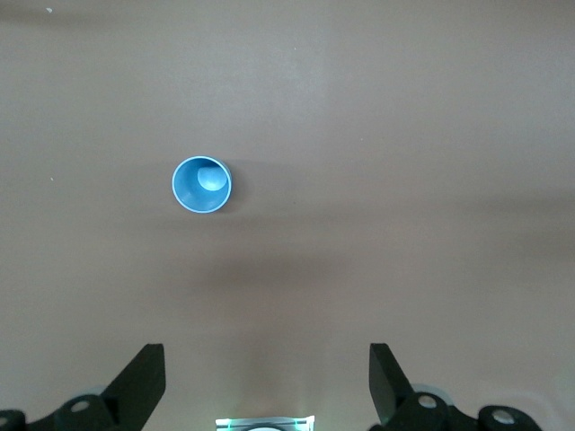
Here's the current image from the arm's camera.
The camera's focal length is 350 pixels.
camera range to the point at (289, 137) - 56.9 cm
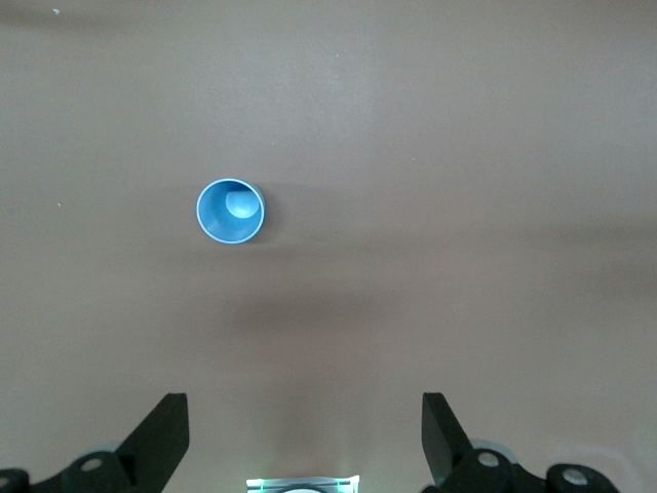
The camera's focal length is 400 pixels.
camera range to the point at (374, 168) - 57.7 cm
